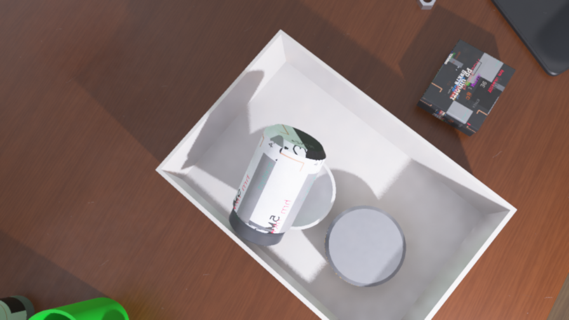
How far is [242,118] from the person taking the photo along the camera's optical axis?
0.543m

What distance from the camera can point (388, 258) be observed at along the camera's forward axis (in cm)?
46.5

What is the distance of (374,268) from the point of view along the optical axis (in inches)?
18.30

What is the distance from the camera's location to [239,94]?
1.645ft

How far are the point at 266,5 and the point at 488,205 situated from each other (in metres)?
0.356

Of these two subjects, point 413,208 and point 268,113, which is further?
point 268,113

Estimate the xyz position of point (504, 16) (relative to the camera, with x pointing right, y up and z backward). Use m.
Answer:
(0.265, 0.173, -0.540)

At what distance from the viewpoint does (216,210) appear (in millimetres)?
518

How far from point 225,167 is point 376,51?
232 mm

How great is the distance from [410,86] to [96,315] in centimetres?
43.0

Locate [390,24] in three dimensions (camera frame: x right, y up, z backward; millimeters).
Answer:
(132, 168, -553)

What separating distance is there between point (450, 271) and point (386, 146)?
15.3 centimetres

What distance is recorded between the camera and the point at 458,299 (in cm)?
48.8

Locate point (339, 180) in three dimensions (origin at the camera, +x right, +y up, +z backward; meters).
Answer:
(0.064, -0.023, -0.520)

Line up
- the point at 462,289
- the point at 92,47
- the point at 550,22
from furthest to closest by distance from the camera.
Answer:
1. the point at 92,47
2. the point at 550,22
3. the point at 462,289

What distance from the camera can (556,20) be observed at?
0.529 metres

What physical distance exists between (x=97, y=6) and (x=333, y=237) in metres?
0.429

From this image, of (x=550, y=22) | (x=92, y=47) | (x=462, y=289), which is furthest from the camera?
(x=92, y=47)

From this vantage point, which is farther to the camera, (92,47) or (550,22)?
(92,47)

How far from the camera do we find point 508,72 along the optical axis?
0.500m

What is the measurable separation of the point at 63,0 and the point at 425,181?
20.51 inches

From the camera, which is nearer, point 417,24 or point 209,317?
point 209,317

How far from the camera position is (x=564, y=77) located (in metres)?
0.524
